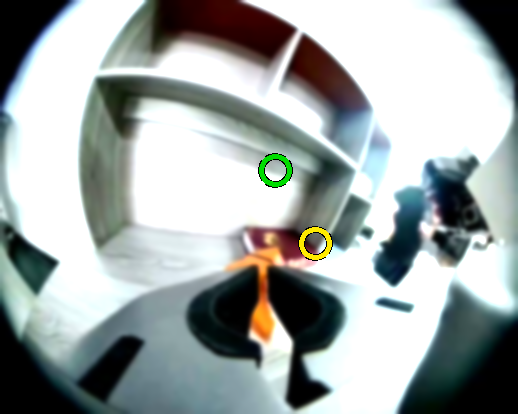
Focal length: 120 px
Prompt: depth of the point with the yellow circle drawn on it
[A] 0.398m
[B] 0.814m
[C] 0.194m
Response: A

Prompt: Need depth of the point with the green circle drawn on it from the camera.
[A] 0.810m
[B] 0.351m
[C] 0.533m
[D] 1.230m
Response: B

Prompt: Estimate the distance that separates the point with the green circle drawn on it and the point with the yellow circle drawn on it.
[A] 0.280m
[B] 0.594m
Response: A

